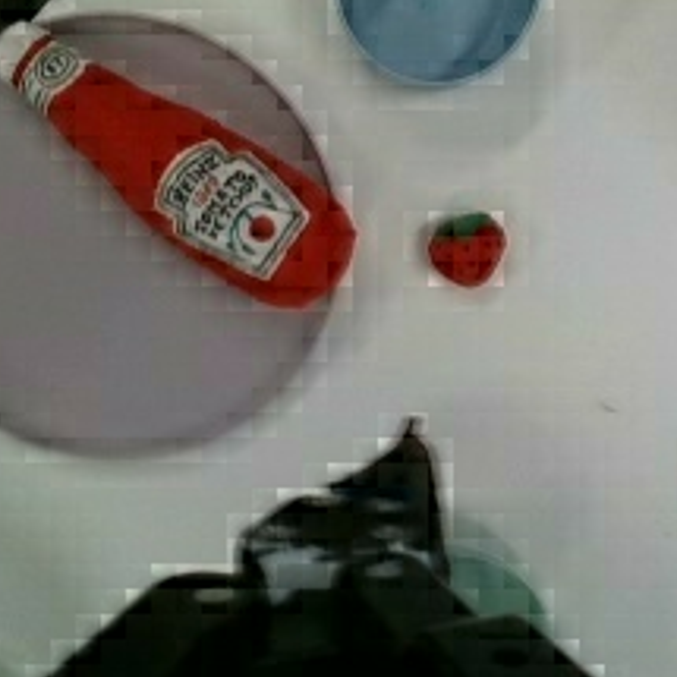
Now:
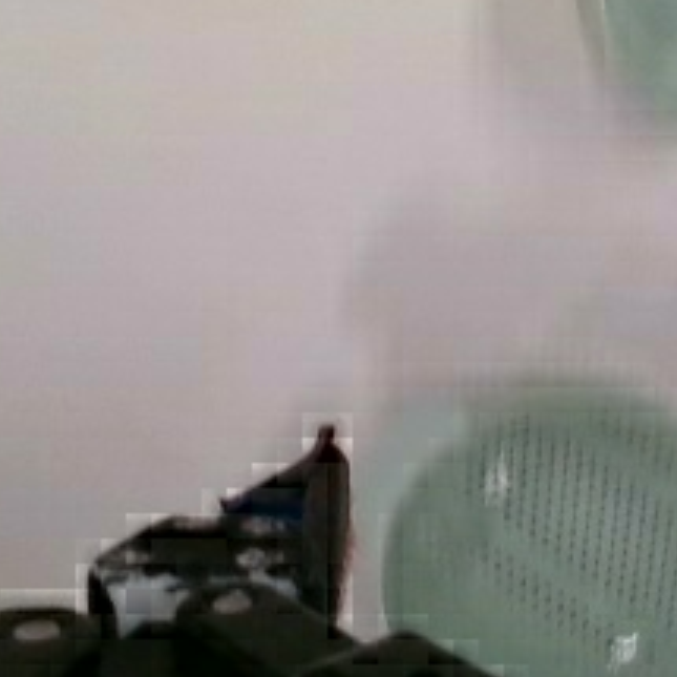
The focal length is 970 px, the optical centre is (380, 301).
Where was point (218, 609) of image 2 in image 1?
on the gripper
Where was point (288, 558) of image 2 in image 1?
on the gripper
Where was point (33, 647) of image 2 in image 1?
on the gripper
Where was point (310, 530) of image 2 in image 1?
on the gripper
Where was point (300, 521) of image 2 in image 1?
on the gripper
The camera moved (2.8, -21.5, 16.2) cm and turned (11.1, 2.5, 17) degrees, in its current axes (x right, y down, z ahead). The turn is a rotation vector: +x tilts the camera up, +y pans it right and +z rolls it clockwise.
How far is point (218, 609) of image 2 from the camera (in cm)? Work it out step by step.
In image 1: it moves with the camera, so can't triangulate
Estimated depth ≈ 10.2 cm
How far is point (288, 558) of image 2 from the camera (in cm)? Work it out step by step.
In image 1: it moves with the camera, so can't triangulate
Estimated depth ≈ 11.6 cm
